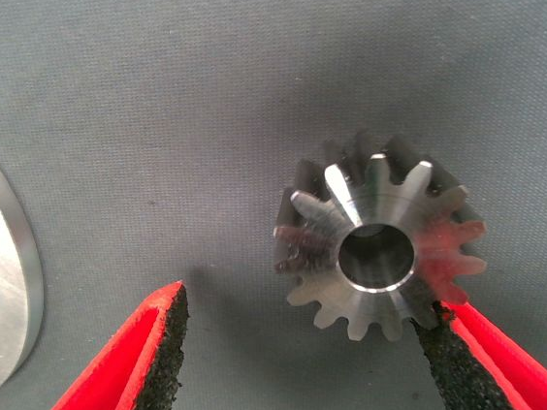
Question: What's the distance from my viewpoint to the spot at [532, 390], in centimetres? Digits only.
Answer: 7.1

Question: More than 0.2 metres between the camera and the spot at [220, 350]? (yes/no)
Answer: no

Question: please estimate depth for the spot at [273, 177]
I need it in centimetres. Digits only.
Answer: 9.4

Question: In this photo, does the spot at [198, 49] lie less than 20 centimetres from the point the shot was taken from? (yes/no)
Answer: yes

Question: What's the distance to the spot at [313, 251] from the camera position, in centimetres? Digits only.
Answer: 9.4

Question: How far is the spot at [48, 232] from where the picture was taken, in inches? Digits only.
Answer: 4.4

